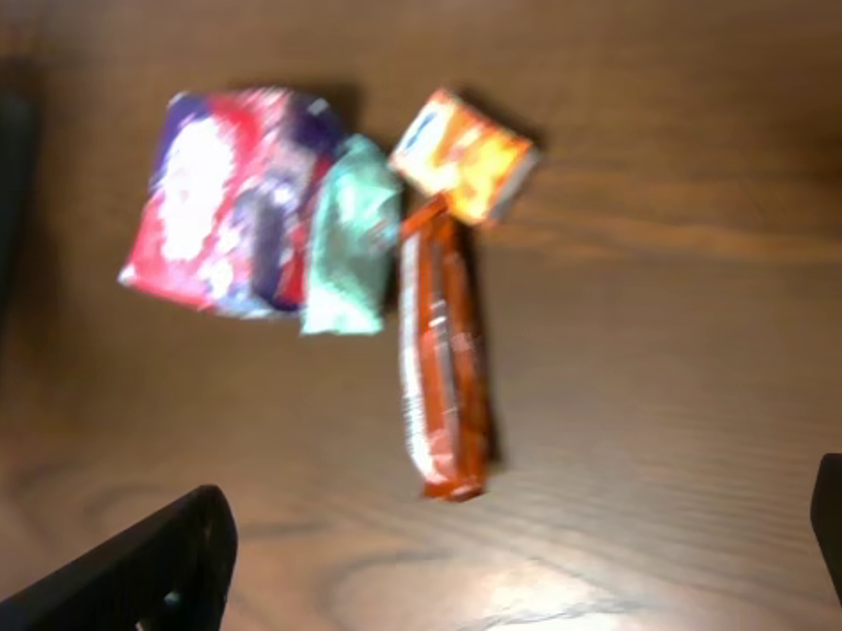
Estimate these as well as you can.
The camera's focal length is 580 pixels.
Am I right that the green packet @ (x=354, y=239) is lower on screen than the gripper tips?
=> no
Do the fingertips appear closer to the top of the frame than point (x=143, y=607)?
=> yes
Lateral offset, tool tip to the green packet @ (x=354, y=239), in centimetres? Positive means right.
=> -9.2
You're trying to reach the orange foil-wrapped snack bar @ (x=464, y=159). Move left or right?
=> left
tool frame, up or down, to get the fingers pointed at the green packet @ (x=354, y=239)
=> down
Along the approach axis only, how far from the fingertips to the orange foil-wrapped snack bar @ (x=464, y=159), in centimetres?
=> 25.8
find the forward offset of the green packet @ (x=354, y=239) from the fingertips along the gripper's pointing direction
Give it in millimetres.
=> 260
